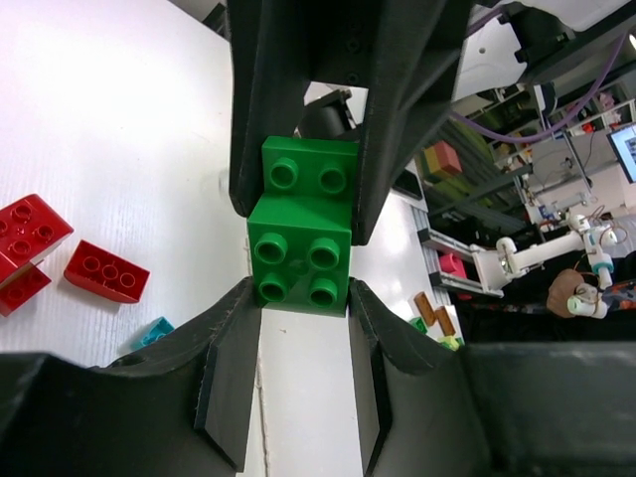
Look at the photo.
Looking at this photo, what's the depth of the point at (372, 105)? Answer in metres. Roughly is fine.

0.11

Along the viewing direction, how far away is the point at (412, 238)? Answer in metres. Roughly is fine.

0.88

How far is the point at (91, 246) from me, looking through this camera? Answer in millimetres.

326

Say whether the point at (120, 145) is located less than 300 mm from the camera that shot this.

No.

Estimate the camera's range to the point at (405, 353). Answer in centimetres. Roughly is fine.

8

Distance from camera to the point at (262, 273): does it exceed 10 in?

No.

